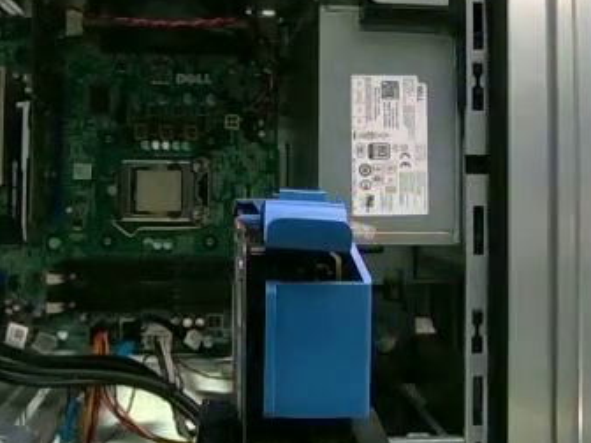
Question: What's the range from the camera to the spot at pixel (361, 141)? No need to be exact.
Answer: Estimated at 38 centimetres.

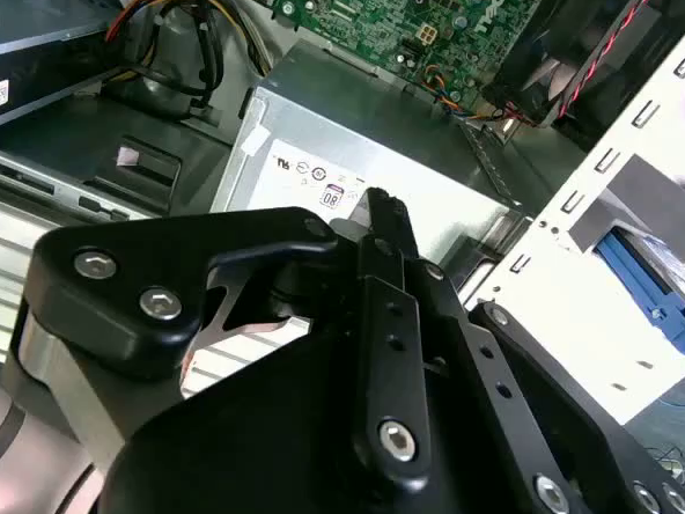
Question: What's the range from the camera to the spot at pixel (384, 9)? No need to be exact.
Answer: Estimated at 30 centimetres.

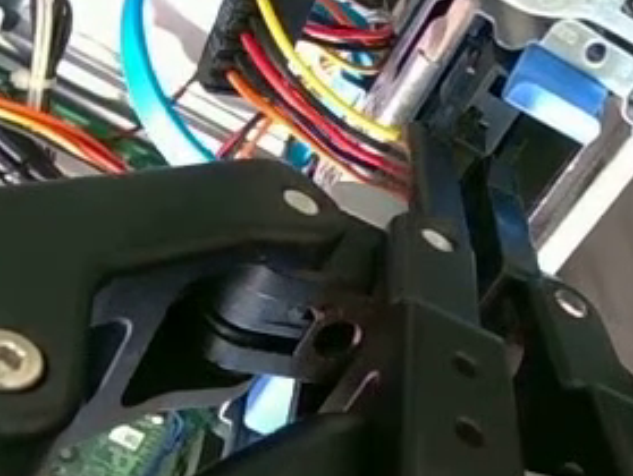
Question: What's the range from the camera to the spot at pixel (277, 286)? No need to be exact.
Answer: Estimated at 11 centimetres.

